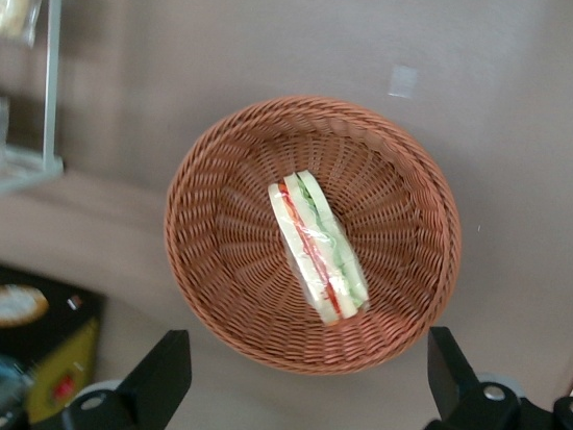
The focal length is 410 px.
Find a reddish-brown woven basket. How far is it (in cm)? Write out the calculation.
Pixel: (388, 193)
Edge pixels: (166, 234), (459, 234)
Size in pixels = 459 - 166 = 293 px
True size ≈ 29.0 cm
Depth = focal length · true size / size in pixels = 410 · 29.0 / 293 = 40.6 cm
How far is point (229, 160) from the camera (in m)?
0.418
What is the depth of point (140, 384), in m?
0.112
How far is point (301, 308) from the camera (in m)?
0.464
